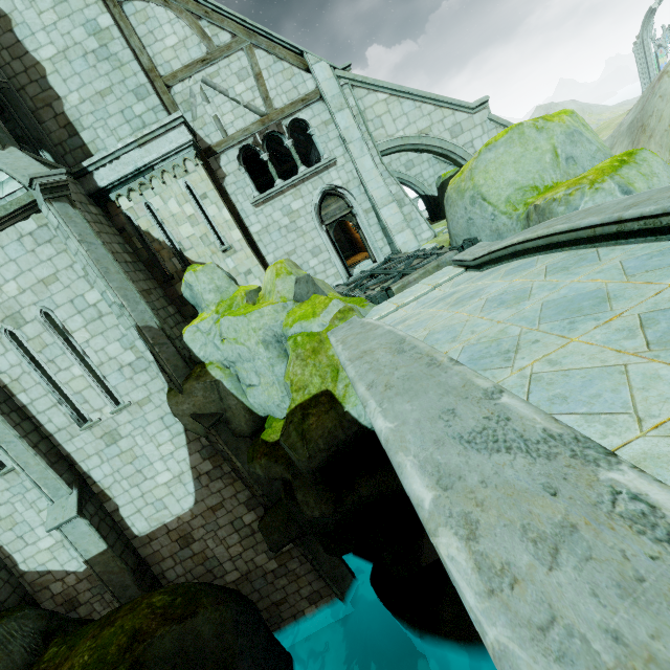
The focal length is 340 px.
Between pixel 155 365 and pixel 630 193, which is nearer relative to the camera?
pixel 630 193

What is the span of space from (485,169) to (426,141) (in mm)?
5774

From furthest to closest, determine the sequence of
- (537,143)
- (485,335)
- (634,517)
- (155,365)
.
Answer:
1. (155,365)
2. (537,143)
3. (485,335)
4. (634,517)

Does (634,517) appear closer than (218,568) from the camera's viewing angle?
Yes

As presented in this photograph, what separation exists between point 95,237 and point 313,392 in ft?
21.0

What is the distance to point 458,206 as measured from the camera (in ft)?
27.6

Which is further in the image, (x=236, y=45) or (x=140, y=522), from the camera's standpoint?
(x=236, y=45)

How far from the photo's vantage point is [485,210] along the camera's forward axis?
7699mm

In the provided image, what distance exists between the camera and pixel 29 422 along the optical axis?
336 inches

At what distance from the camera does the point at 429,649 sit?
328 inches

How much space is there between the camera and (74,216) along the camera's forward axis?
7645 millimetres

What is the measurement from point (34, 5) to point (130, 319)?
32.4ft

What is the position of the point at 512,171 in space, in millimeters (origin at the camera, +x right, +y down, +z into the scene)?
(3875, -3578, 7316)

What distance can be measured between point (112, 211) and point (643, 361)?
1312 cm

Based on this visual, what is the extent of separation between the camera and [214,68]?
1102cm

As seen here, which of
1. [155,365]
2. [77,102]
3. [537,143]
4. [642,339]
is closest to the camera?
[642,339]

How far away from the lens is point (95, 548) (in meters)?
8.70

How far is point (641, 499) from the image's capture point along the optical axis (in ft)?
3.34

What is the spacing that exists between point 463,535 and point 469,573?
0.13 metres

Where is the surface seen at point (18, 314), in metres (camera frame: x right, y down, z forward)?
(-7.61, -0.49, 8.05)

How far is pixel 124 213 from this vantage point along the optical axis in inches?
422

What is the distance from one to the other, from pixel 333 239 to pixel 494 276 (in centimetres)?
878

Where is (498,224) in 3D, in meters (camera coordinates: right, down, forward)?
(3.70, -2.49, 7.56)
